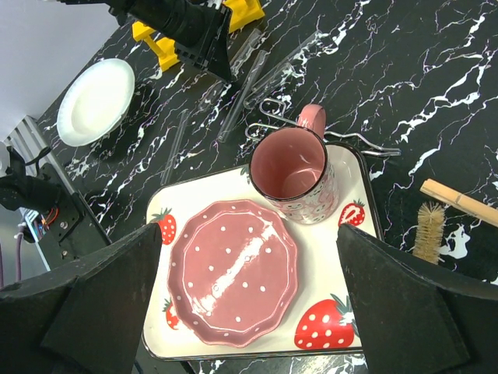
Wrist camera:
Operator: In order to align with the bristle brush, should the arm translate left or right?
Robot: right
Operator: Checking alignment with the pink mug: does the arm go left or right?
Robot: right
Operator: What is the remaining forward travel for the fingers to reach the bristle brush (mm)? No need to be exact. Say it as you would aloud.
Robot: one hundred twenty-one millimetres
Operator: By how much should the gripper move forward to bring its tips level with the pink mug (mm)? No need to be exact. Say it as you would aloud.
Robot: two hundred fifteen millimetres
